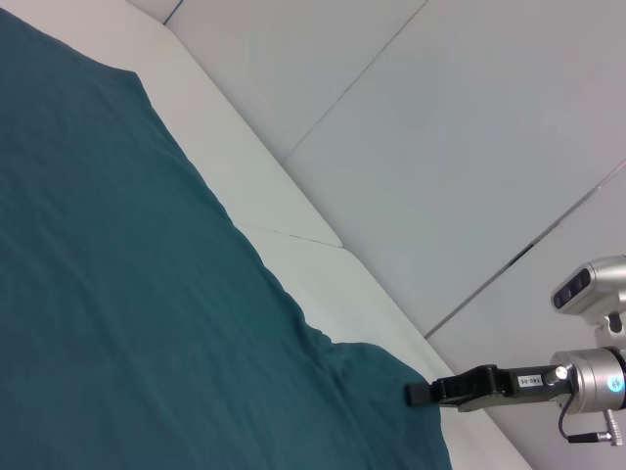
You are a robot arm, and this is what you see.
The real-world distance between pixel (122, 297) and pixel (543, 285) is approximately 22.4 inches.
Pixel (163, 351) and pixel (319, 117) differ in depth, and the closer of them is pixel (163, 351).
Of the two, pixel (192, 41) and pixel (122, 297), the one nearest the camera is pixel (122, 297).
In camera coordinates, pixel (290, 252) has a depth of 27.9 inches.
Between pixel (543, 285) and pixel (118, 143), the more distant from the lens is pixel (543, 285).
